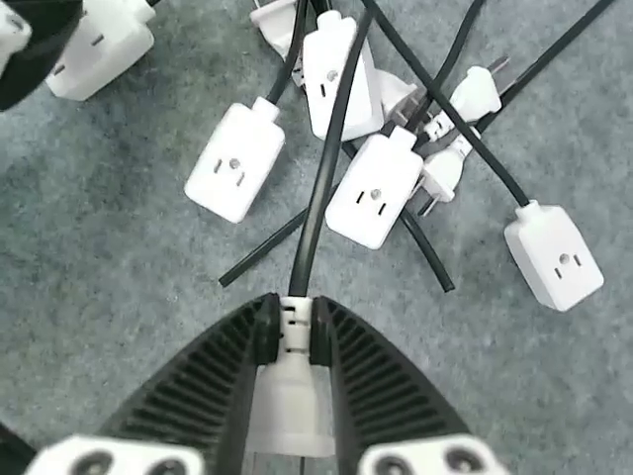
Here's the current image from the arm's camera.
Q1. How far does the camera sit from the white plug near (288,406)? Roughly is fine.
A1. The camera is 12 cm from the white plug near (288,406).

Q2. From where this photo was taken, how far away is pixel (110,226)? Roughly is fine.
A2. It's roughly 23 cm from the lens.

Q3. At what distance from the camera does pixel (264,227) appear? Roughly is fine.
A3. About 23 cm.

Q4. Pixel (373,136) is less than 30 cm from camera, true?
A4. yep

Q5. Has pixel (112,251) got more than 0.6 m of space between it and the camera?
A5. nope

